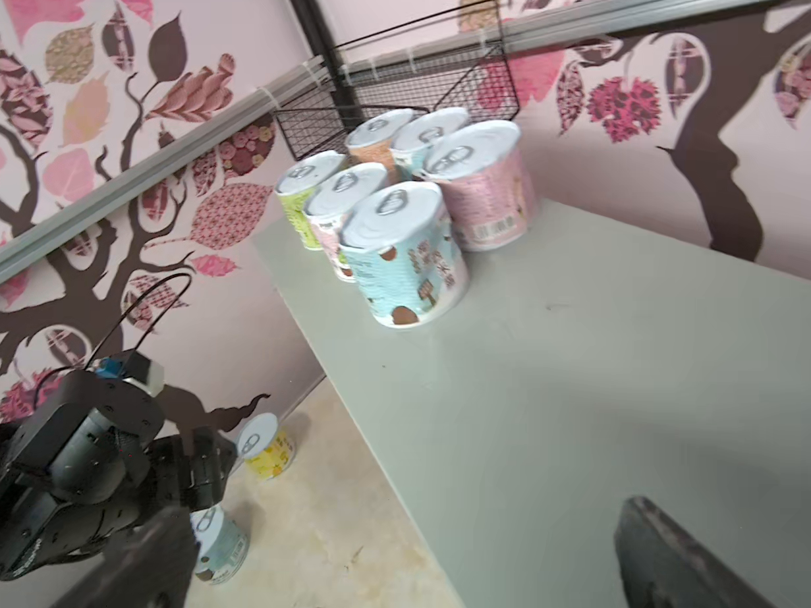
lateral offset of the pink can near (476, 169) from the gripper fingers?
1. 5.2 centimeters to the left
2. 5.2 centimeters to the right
2
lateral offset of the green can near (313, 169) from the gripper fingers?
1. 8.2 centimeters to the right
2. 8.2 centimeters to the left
2
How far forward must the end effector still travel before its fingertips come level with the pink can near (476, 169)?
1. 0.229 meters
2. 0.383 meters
1
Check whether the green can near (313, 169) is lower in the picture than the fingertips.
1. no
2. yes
1
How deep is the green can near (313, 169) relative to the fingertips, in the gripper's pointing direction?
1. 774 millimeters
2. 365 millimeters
2
